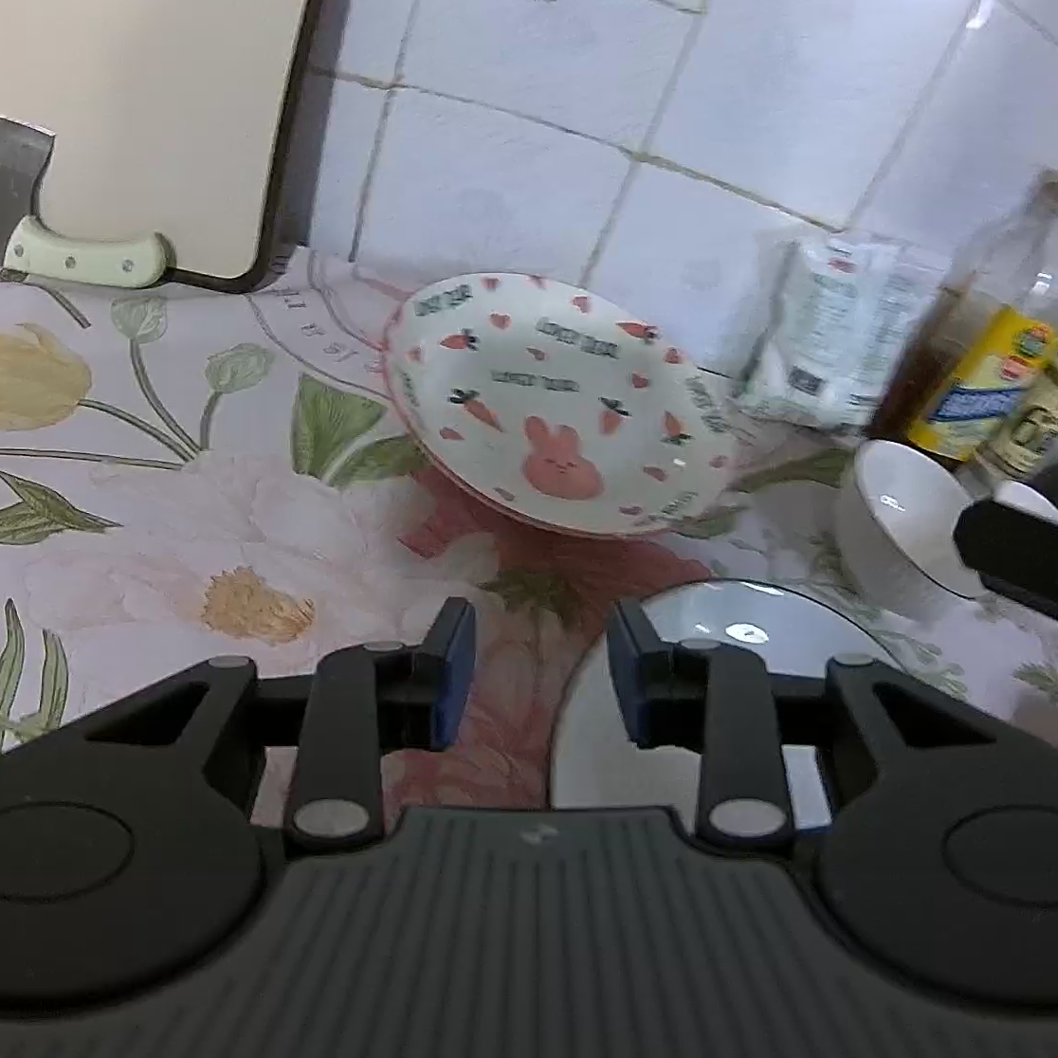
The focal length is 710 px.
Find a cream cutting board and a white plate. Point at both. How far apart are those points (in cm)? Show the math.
Cream cutting board: pixel (128, 7), depth ≈ 28.1 cm
White plate: pixel (555, 405), depth ≈ 40.7 cm
Difference in the image plane ≈ 31.5 cm
Depth difference = 40.7 − 28.1 = 12.6 cm
Straight-line distance = √(difference in the image plane² + depth difference²) = √(31.5² + 12.6²) = 33.9 cm
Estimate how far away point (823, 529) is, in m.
0.418
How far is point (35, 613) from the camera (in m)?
0.228
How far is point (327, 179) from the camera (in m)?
0.410
